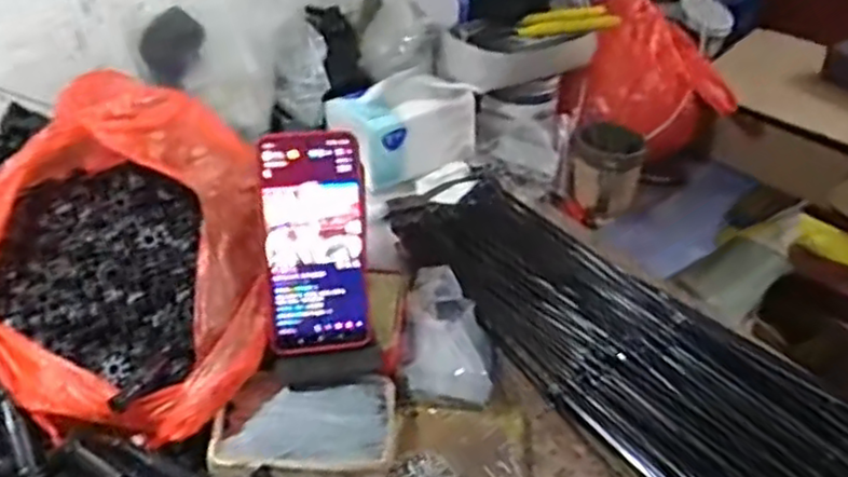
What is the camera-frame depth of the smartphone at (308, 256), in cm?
56.5
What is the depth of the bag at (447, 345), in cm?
64.5
